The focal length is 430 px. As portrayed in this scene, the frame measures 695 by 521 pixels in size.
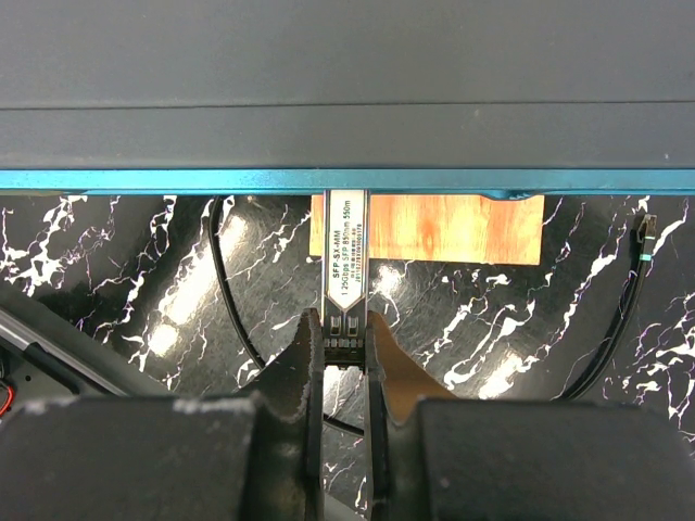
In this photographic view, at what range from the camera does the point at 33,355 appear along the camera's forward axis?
43.3 cm

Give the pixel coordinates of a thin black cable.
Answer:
[224, 286]

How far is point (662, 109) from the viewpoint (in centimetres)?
9.9

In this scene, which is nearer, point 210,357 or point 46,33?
point 46,33

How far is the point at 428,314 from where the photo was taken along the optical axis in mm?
428

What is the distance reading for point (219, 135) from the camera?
10.6cm

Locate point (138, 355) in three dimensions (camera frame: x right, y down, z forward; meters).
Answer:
(-0.222, 0.094, 0.440)

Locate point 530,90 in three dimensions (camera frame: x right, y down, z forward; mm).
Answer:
(43, -42, 101)

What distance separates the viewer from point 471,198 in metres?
0.404

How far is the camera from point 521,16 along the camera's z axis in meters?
0.100

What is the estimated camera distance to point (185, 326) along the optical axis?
436 millimetres

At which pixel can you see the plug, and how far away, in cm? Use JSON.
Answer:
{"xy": [345, 250], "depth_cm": 12.7}

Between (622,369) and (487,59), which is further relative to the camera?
(622,369)

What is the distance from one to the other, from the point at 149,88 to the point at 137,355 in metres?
0.400

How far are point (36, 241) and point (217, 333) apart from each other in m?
0.209

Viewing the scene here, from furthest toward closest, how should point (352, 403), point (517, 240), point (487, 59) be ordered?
1. point (352, 403)
2. point (517, 240)
3. point (487, 59)

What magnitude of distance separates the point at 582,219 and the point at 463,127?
1.220 feet

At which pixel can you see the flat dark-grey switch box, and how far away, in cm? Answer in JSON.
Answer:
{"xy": [348, 65], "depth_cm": 10.3}

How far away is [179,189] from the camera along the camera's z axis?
110 mm

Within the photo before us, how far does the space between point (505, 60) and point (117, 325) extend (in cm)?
45.1
